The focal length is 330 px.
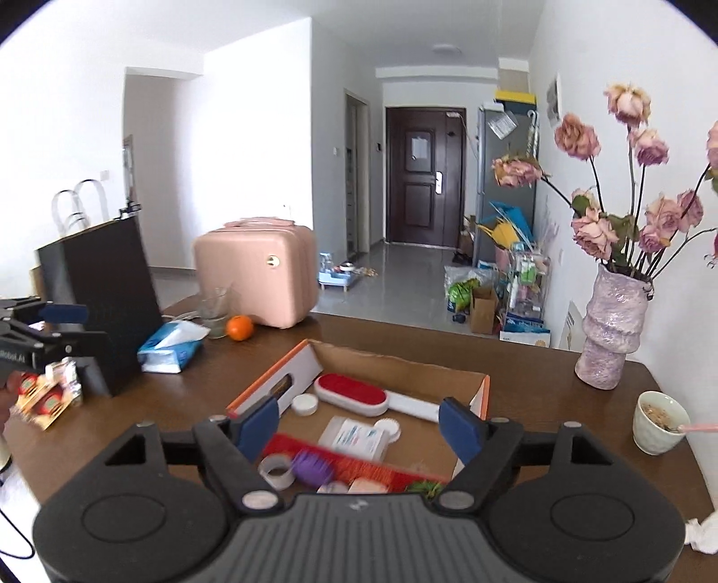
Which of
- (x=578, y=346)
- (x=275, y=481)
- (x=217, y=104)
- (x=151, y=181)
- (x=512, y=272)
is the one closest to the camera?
(x=275, y=481)

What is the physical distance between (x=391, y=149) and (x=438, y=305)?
2758 millimetres

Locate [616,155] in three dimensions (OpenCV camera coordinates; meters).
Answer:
(0.932, -0.616, 0.829)

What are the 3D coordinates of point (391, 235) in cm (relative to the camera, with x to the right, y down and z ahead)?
(46.6, -133.5, 488.1)

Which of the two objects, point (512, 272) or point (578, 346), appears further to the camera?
point (512, 272)

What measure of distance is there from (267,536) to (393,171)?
4.981 metres

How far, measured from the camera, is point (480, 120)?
7.964 feet

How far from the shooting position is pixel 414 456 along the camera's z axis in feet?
1.418

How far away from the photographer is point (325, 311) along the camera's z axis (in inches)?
110.99

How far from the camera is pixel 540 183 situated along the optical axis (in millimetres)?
2356

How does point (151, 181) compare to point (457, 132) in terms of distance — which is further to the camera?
point (457, 132)

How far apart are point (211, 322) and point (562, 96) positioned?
218.0 centimetres

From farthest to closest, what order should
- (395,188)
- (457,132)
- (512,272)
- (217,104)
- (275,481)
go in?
(395,188), (457,132), (217,104), (512,272), (275,481)

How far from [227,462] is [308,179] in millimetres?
2978

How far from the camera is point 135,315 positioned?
60.3cm

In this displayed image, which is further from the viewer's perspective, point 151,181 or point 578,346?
point 151,181

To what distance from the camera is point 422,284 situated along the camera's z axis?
3.395m

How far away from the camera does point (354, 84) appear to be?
3.133 m

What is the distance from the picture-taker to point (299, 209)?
9.377 feet

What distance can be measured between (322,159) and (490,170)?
5.059ft

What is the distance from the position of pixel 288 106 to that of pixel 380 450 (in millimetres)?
3004

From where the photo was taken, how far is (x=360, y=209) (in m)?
4.041

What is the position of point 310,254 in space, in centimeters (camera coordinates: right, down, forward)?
(-11.8, -16.2, 76.6)
